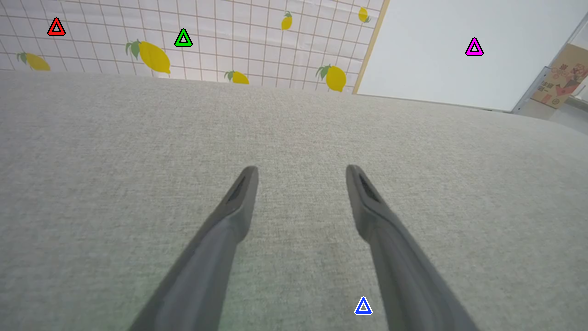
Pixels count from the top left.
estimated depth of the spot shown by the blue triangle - 97mm
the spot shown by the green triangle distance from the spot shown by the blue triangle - 768mm
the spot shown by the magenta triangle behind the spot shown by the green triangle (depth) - 333mm
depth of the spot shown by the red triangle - 571mm
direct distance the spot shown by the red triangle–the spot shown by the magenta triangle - 1522mm
